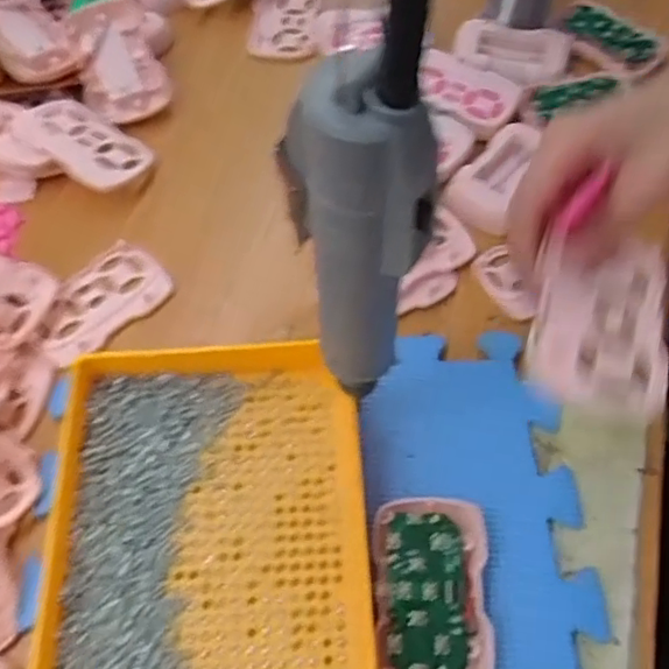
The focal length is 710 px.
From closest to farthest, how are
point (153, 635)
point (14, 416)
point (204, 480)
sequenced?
point (153, 635), point (204, 480), point (14, 416)

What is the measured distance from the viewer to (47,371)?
0.426 metres

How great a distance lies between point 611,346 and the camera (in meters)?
0.285

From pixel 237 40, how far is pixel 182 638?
450mm

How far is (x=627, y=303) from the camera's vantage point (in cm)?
29.7

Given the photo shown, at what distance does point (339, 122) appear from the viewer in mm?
181

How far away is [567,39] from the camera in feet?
1.820

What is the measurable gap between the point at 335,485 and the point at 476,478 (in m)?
0.078

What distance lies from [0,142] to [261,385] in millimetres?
245

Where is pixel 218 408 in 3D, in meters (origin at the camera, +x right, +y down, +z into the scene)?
(-0.064, 0.041, 0.394)

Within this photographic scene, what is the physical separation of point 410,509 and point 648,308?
0.152 meters

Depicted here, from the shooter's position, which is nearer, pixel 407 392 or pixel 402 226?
pixel 402 226

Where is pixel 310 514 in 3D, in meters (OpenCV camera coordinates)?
(-0.012, 0.092, 0.369)

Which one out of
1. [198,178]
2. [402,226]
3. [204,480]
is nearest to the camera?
[402,226]

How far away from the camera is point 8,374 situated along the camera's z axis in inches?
16.30

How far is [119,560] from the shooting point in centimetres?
35.1

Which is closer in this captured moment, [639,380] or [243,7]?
[639,380]

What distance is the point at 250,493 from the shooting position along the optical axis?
0.373 metres

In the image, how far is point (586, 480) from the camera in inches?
15.39

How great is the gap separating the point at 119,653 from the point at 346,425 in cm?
15.3

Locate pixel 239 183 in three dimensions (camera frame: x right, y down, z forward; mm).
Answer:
(-73, -116, 542)

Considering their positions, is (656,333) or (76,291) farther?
(76,291)

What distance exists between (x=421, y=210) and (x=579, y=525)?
244 mm
